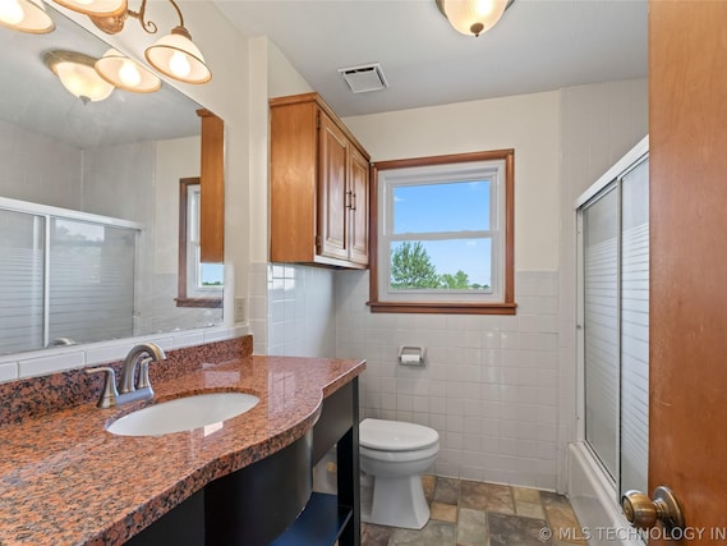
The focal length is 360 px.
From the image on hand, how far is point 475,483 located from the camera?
2136 millimetres

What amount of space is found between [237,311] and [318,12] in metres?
1.33

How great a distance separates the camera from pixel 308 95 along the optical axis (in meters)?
1.61

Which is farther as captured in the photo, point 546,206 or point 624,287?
point 546,206

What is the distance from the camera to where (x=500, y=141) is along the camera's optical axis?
2.19m

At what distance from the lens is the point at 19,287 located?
887 mm

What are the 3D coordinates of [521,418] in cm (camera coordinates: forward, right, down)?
(212, 96, 88)

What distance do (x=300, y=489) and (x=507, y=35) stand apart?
198 cm

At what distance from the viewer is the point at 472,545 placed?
1.62 m

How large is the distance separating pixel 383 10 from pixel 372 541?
237 cm

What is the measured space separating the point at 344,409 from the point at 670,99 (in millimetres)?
1212

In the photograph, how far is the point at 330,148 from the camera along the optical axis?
176 centimetres

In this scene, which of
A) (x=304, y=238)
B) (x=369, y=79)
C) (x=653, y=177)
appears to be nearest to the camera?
(x=653, y=177)

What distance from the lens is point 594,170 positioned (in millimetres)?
2017

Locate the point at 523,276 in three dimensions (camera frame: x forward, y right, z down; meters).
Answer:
(2.14, 0.98, 0.02)

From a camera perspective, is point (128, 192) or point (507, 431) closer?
point (128, 192)

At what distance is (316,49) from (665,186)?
1.71 metres

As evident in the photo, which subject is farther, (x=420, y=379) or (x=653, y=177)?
(x=420, y=379)

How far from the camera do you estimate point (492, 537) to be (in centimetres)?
167

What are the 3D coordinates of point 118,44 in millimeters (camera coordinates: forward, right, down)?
(1119, -750, -701)

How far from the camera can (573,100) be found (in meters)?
2.05

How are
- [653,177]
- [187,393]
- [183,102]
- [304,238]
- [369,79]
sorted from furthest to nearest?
[369,79] > [304,238] > [183,102] > [187,393] > [653,177]

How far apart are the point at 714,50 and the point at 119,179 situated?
1385 mm
